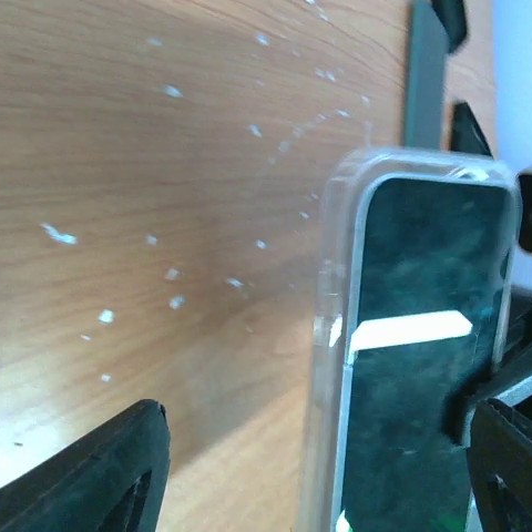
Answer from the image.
Centring the case at <366, 171> horizontally in the photo means moving it to the left.
To come in line with the gripper, the phone has to travel across the image to the left.
Considering only the image's vertical axis, the way the phone lies from the case at <366, 171> is down.
